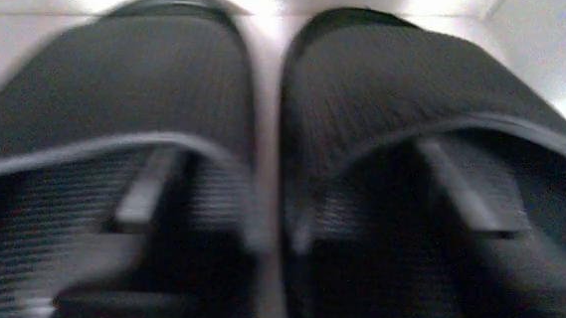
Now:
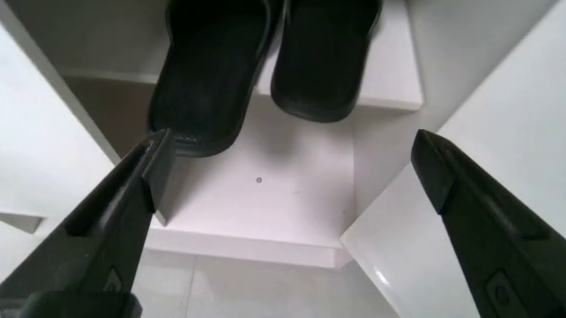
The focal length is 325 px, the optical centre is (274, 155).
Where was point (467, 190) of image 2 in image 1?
on the gripper
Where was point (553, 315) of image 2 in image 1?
on the gripper
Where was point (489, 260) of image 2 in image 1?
on the gripper
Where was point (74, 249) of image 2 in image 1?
on the gripper
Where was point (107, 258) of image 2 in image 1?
on the gripper
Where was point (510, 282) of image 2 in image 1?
on the gripper
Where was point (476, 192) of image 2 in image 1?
on the gripper
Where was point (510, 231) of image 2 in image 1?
on the gripper
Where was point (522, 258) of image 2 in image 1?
on the gripper
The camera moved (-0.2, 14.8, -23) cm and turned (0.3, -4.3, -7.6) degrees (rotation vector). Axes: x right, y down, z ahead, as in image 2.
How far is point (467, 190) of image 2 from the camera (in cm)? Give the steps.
Match in image 1: it moves with the camera, so can't triangulate
Depth ~ 9.0 cm
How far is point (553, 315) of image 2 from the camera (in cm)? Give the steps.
Match in image 1: it moves with the camera, so can't triangulate
Depth ~ 6.3 cm
